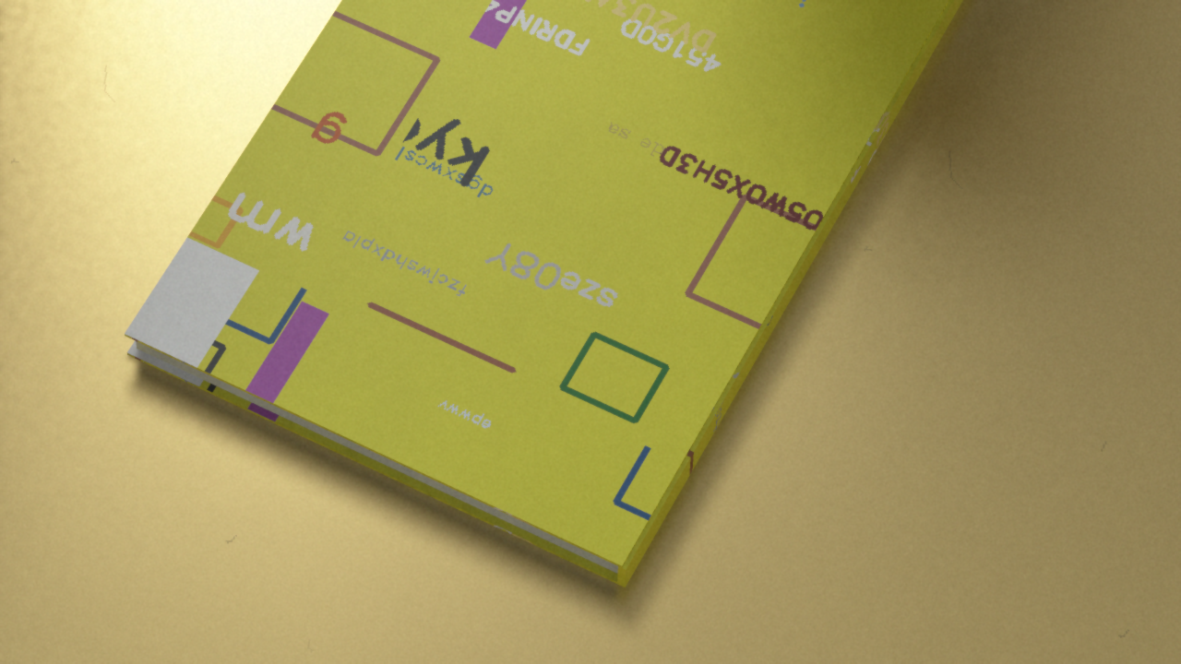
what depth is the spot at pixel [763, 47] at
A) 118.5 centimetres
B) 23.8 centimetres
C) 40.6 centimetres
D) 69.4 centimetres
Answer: A
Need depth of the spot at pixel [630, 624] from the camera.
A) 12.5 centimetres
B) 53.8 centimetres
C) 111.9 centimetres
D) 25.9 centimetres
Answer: C
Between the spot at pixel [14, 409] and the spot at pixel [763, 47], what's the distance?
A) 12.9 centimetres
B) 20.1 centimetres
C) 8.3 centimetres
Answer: B
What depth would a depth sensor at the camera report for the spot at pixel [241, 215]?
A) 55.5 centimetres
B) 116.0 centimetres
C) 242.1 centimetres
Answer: B
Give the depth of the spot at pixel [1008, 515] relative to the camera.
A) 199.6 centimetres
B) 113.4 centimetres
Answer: B
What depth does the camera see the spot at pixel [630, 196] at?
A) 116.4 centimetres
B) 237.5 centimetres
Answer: A
